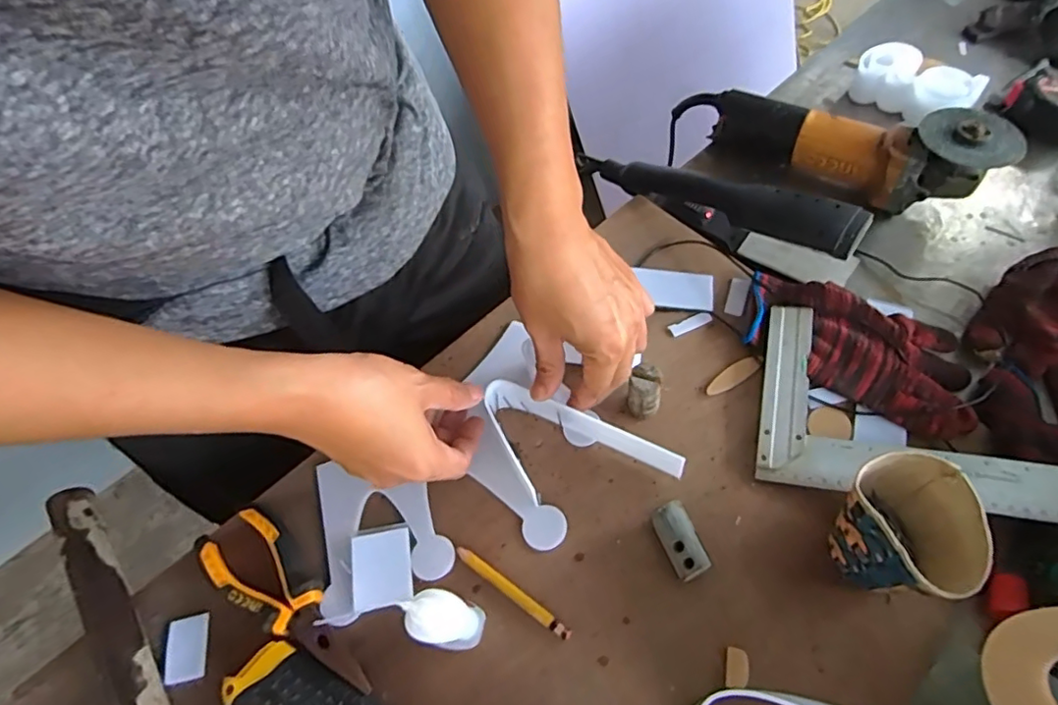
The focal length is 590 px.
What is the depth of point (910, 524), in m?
0.348
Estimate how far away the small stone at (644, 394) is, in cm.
45.8
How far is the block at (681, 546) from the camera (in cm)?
41.6
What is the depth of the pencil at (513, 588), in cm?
40.6
